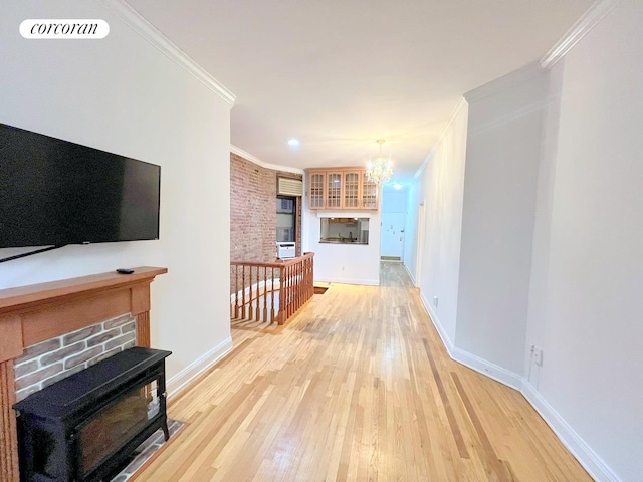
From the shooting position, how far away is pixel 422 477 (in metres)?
1.48

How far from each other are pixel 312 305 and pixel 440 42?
13.0 ft

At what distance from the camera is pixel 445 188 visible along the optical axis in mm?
3594

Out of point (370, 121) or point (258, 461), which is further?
point (370, 121)

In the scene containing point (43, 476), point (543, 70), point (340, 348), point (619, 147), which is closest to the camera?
point (43, 476)

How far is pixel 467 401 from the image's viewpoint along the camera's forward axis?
2.15 m

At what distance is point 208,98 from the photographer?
2453 mm

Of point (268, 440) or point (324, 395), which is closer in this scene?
point (268, 440)

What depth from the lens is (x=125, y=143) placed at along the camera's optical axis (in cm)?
170

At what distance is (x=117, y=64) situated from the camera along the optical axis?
1.62m

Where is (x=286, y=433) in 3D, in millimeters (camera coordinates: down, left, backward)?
(1288, 232, -1784)

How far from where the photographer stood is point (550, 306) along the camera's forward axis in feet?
6.51

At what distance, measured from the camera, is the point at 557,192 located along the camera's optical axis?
1959mm

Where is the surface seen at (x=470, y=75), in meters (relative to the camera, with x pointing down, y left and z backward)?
(-1.43, -1.29, -2.30)

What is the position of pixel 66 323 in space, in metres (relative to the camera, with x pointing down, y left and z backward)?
(0.42, 1.29, -1.35)

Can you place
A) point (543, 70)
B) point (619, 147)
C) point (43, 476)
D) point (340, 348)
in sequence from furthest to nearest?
1. point (340, 348)
2. point (543, 70)
3. point (619, 147)
4. point (43, 476)

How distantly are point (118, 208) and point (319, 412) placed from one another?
193 centimetres

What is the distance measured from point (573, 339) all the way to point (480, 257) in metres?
0.98

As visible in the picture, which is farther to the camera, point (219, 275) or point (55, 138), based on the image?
point (219, 275)

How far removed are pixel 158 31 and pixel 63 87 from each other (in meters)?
0.82

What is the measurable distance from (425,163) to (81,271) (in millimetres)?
5614

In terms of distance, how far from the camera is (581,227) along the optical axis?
66.9 inches

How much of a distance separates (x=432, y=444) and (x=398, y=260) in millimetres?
9255
